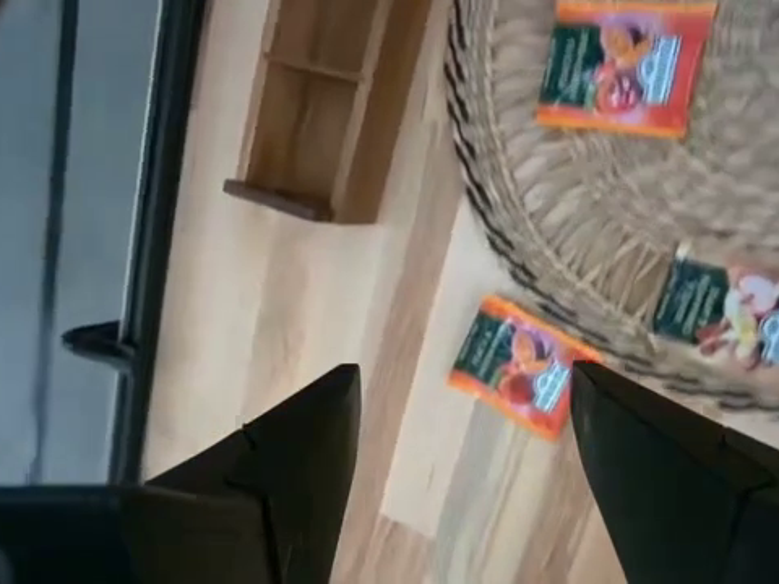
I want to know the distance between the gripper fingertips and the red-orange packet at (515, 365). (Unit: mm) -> 216 millimetres
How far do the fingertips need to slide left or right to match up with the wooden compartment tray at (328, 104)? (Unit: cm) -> left 7.1 centimetres
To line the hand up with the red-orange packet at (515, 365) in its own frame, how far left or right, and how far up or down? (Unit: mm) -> right 46 millimetres, down 94 millimetres
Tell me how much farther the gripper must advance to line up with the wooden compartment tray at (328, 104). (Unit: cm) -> 26.7 centimetres
